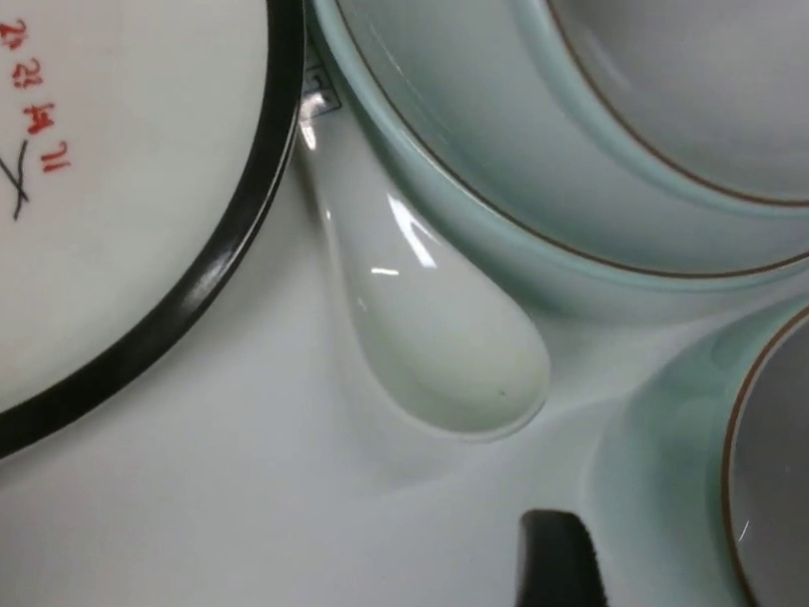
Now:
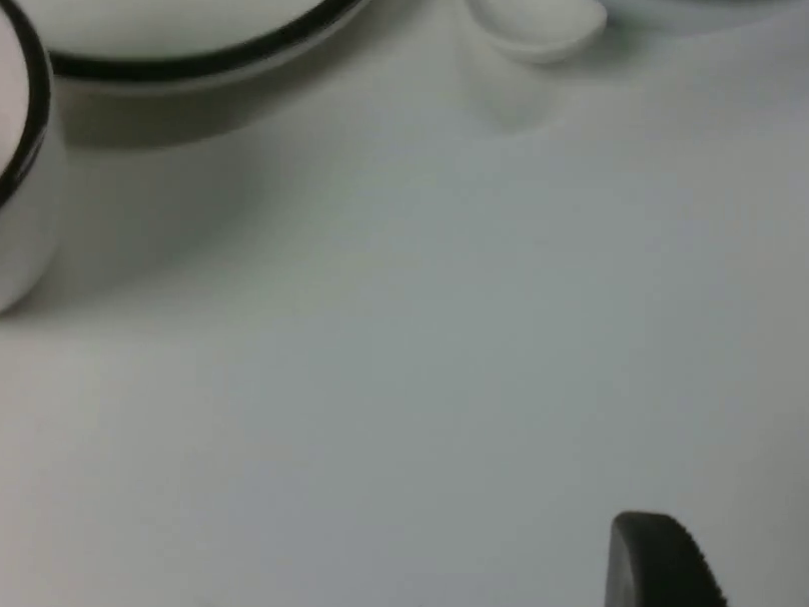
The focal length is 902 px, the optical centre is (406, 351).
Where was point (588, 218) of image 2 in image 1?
out of view
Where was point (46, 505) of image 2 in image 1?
out of view
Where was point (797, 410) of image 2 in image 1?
out of view
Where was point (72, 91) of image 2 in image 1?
out of view
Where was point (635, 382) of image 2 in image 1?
out of view
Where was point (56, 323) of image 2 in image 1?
out of view
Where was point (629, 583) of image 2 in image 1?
on the gripper
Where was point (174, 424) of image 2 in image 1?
out of view
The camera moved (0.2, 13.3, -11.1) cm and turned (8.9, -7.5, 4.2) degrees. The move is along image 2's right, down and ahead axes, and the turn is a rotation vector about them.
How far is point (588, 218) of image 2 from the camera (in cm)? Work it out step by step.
In image 1: out of view, so can't triangulate
Depth by eye: about 30.6 cm
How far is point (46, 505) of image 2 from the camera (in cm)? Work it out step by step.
In image 1: out of view, so can't triangulate
Depth by eye: about 25.4 cm
